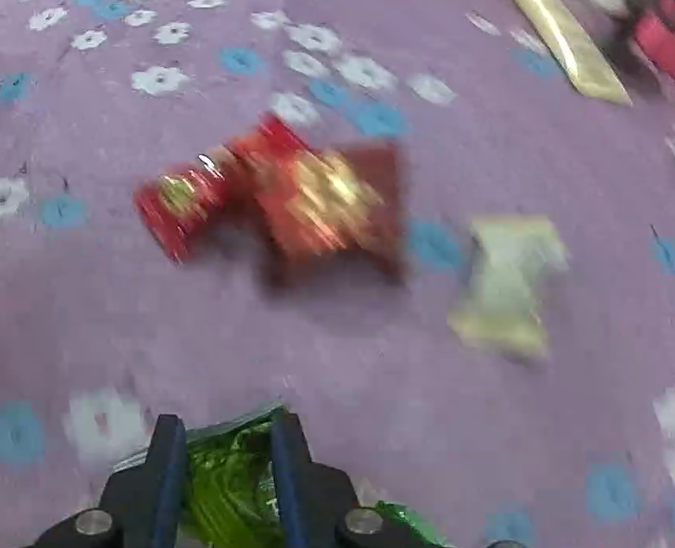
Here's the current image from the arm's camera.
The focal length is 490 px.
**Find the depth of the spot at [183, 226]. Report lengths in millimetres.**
Around 160mm.

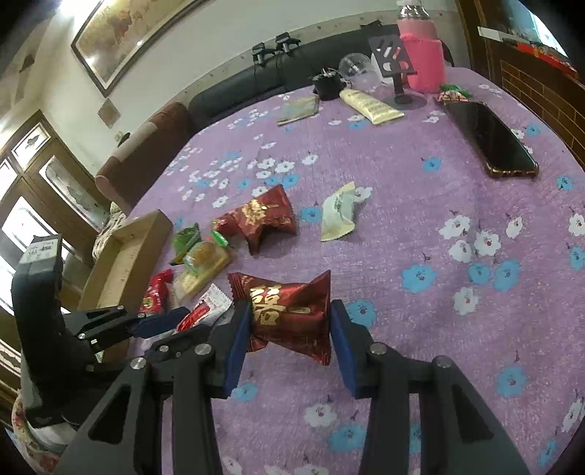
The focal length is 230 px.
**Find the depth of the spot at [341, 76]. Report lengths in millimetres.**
Around 363mm.

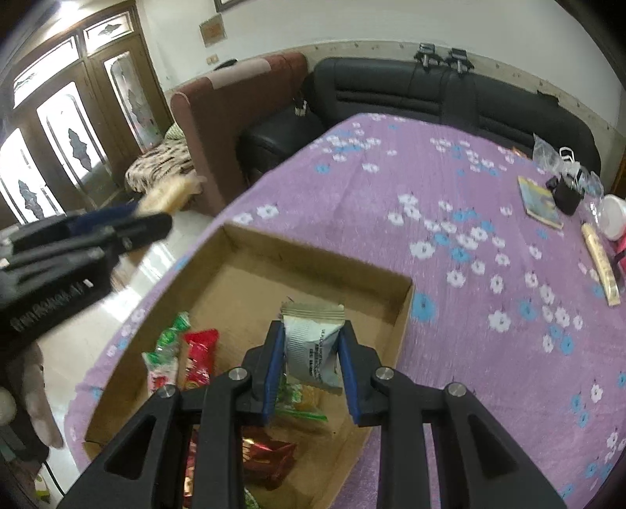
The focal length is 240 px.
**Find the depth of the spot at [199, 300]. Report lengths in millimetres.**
Around 232mm.

